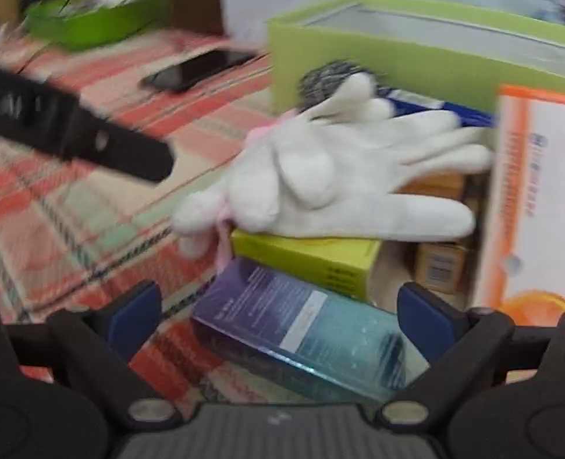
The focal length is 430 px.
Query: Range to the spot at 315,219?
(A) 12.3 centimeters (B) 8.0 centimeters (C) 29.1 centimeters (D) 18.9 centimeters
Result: D
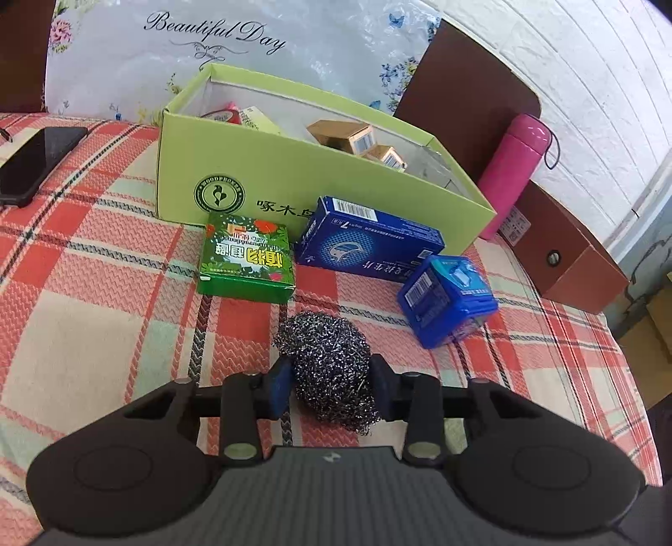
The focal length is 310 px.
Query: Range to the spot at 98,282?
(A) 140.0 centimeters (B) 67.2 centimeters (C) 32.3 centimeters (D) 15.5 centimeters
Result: D
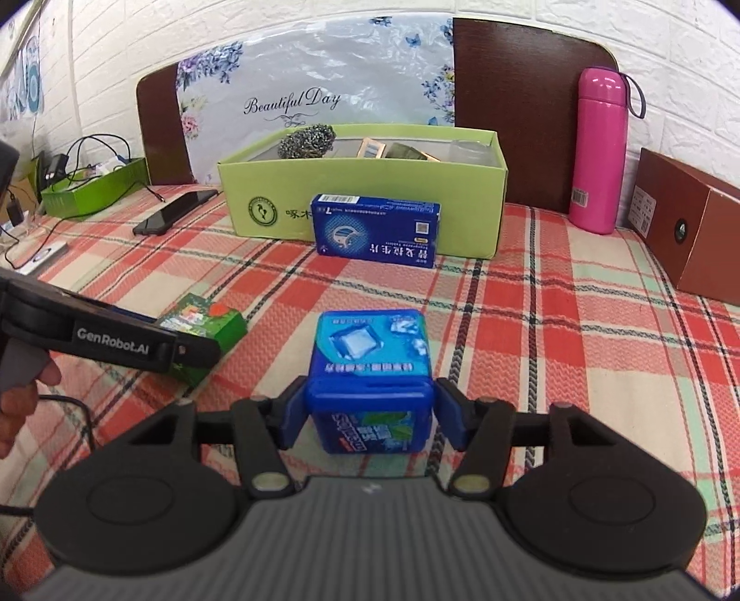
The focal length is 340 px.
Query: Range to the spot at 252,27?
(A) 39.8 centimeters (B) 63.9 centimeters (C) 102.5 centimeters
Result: A
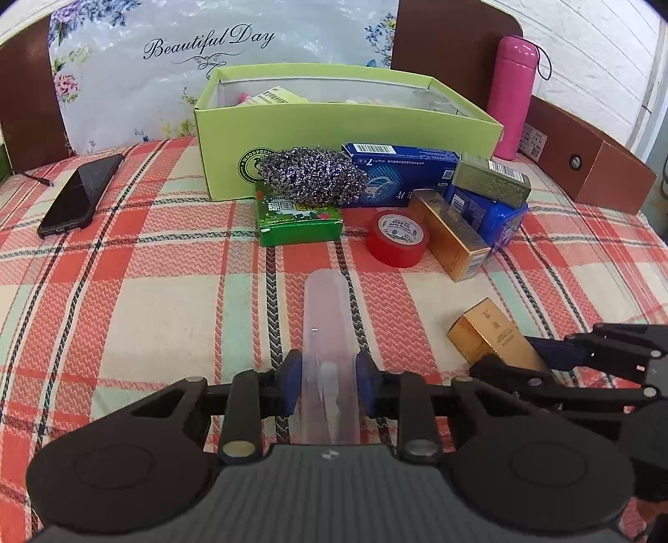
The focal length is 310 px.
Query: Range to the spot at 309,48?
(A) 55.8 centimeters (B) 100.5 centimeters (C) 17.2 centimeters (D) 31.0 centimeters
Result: D
